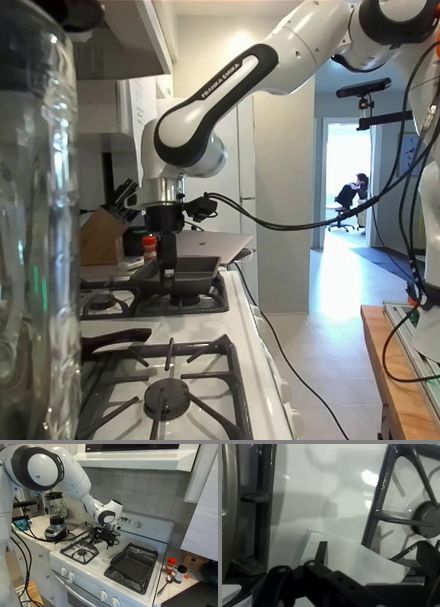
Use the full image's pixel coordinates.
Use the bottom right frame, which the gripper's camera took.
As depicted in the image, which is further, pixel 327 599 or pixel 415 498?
pixel 415 498

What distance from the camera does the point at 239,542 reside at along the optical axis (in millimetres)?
248

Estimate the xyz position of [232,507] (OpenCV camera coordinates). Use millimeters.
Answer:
(-82, -15, 144)

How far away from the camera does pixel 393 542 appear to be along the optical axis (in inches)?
12.98

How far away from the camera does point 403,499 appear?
28.9 centimetres

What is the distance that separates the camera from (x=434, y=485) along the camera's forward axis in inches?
11.34

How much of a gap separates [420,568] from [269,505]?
30.0 centimetres

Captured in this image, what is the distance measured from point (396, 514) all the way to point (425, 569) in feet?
0.579

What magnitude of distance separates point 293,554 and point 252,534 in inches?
2.55

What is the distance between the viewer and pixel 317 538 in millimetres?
259

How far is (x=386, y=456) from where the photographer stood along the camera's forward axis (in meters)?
0.231

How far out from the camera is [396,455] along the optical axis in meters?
0.230

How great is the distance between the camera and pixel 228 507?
14.3cm

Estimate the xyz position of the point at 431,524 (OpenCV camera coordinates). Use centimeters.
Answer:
(18.0, -0.1, 28.6)

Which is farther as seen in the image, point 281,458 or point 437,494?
point 437,494

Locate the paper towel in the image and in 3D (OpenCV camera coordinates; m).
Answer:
[350, 559], at (0.033, 0.059, 0.281)

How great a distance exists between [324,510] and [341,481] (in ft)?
0.158
